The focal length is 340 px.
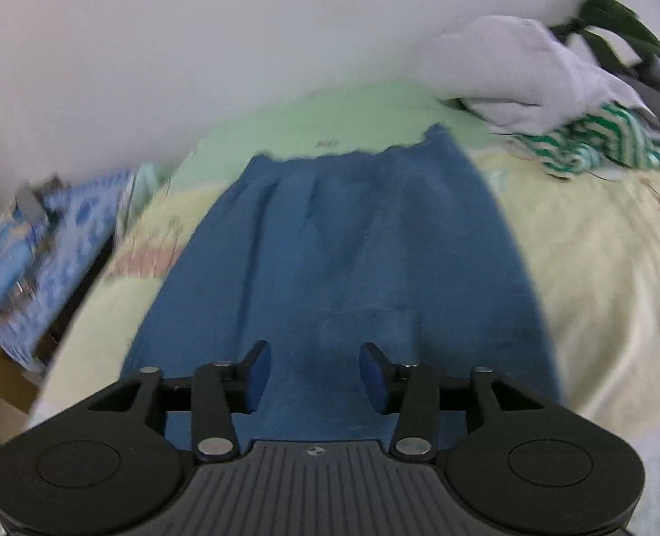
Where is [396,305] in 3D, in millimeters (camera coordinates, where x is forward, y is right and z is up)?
(209, 42, -24)

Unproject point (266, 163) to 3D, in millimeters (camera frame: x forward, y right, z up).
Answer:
(380, -75, 123)

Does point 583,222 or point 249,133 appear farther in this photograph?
point 249,133

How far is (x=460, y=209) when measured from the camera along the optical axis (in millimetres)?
245

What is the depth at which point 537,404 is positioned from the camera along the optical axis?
0.220 ft

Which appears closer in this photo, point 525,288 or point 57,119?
point 525,288

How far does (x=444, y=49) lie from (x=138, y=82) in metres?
0.547

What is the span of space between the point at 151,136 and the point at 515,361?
729 mm

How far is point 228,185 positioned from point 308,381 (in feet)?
0.926

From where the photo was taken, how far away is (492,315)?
0.592 ft

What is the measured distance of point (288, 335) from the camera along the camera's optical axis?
21.4 cm

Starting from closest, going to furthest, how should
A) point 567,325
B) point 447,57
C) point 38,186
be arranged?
1. point 567,325
2. point 447,57
3. point 38,186

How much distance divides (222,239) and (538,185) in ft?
1.007

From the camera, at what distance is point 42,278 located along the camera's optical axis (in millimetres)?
421

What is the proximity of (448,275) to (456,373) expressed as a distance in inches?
2.71

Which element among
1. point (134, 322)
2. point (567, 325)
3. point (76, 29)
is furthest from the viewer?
point (76, 29)

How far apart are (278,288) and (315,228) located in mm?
69

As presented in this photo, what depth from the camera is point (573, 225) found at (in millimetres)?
230

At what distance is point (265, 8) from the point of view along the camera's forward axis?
39.7 centimetres

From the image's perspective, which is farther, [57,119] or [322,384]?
[57,119]

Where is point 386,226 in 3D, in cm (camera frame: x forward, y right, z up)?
(25.7, 4.4, 3.2)

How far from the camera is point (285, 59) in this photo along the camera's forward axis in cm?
46.6

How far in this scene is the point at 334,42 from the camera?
1.424 feet
